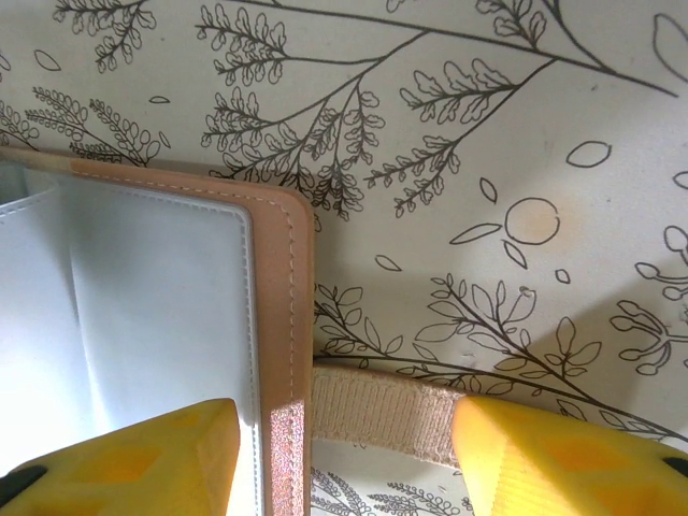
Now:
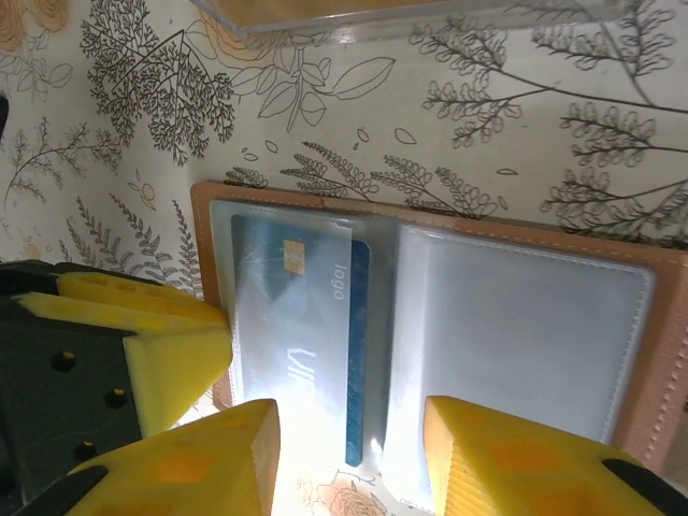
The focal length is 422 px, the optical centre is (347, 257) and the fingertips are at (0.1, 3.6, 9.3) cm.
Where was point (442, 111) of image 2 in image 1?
[76, 23]
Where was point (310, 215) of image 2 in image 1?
out of view
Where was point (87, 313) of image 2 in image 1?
out of view
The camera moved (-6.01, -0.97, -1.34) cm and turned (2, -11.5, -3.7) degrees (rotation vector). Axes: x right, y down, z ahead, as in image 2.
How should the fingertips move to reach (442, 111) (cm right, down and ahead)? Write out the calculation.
Match in image 1: (76, 23)
Lens distortion: small
With the camera's turn undone = (76, 23) rotated by (-2, 11.5, 3.7) degrees = (200, 50)
Disparity in x = 200 − 442 = -242 px
Pixels from centre = 200 − 347 = -147 px
Depth = (focal length × move right − pixels from centre × move ahead) ÷ disparity = (422 × (-6.01) − (-147) × (-1.34)) ÷ (-242) = (-2536.22 − 196.98) ÷ (-242) = -2733.2 ÷ (-242) = 11.3 cm
Right of the camera = (x − centre x) × depth ÷ focal length = (442 − 347) × 11.3 ÷ 422 = 2.5 cm
Down from the camera = (y − centre y) × depth ÷ focal length = (111 − 257) × 11.3 ÷ 422 = -3.9 cm
Offset = (right, down, depth) − fingertips = (2.5, -3.9, 11.3) − (0.1, 3.6, 9.3) = (2.4, -7.5, 2.0) cm
Between the fingers? no
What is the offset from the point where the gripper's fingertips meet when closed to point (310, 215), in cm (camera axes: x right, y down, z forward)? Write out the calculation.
Match in image 1: out of view, so can't triangulate
Depth by eye ≈ 13.2 cm
Right of the camera = (x − centre x) × depth ÷ focal length = (310 − 347) × 13.2 ÷ 422 = -1.2 cm
Down from the camera = (y − centre y) × depth ÷ focal length = (215 − 257) × 13.2 ÷ 422 = -1.3 cm
Offset = (right, down, depth) − fingertips = (-1.2, -1.3, 13.2) − (0.1, 3.6, 9.3) = (-1.3, -4.9, 3.9) cm
Between the fingers? no
